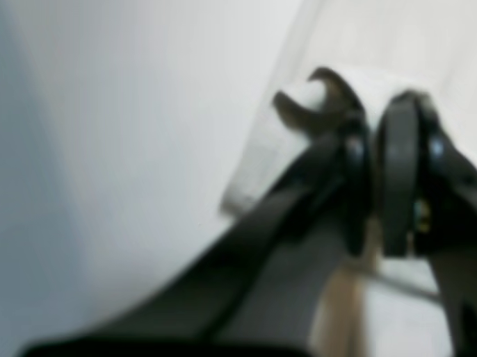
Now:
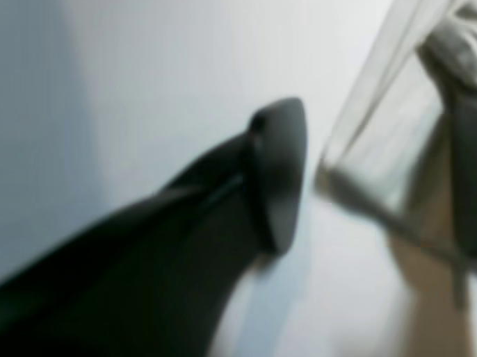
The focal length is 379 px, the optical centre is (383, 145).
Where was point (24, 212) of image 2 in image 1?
[14, 223]
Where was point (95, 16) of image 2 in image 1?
[52, 74]
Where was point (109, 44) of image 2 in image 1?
[64, 95]
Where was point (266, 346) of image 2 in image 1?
hidden
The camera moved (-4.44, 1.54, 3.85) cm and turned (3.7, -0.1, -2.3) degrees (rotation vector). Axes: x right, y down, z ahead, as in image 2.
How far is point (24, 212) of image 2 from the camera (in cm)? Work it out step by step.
In image 1: (14, 223)
Lens distortion: too large to triangulate
Depth by eye ≈ 10.9 cm
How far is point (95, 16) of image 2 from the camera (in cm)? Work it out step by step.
In image 1: (52, 74)
Lens distortion: too large to triangulate
Depth by eye ≈ 11.4 cm
